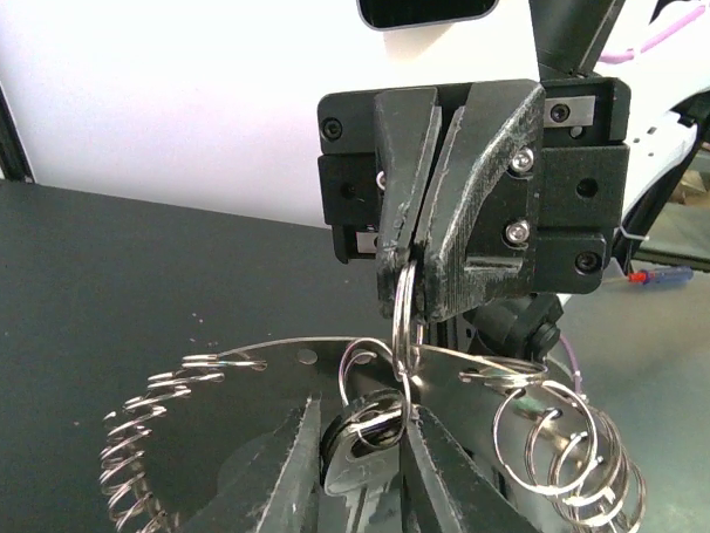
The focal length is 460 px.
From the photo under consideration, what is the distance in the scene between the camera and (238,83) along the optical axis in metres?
0.66

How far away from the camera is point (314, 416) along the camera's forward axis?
8.9cm

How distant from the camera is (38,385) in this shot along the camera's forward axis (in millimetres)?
450

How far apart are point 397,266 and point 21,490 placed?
0.45m

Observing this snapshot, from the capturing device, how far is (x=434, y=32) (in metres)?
0.14

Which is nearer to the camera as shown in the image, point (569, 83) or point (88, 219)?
point (569, 83)

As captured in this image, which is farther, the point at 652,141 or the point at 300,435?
the point at 652,141

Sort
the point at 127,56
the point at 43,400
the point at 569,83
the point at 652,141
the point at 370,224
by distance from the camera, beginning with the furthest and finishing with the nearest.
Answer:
the point at 127,56 → the point at 43,400 → the point at 652,141 → the point at 370,224 → the point at 569,83

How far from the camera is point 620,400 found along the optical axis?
51.9cm

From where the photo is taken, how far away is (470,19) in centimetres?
13.6

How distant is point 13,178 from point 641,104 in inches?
35.31

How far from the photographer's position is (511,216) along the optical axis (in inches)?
5.26

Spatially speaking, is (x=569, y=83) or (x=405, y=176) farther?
(x=569, y=83)

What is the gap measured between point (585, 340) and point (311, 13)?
55.0cm

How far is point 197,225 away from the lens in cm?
68.7

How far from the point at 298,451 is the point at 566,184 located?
0.389ft

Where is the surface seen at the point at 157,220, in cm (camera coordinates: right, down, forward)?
(-29.4, -6.8, 68.6)

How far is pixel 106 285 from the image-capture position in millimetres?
569

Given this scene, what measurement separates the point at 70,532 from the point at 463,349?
412mm

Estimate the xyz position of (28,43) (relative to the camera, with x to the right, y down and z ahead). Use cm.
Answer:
(-46.5, -31.7, 65.5)

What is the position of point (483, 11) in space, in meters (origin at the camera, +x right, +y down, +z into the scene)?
(0.037, -0.074, 0.133)

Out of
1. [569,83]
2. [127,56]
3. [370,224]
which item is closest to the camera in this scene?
[569,83]

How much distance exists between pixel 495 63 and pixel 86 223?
2.196 ft
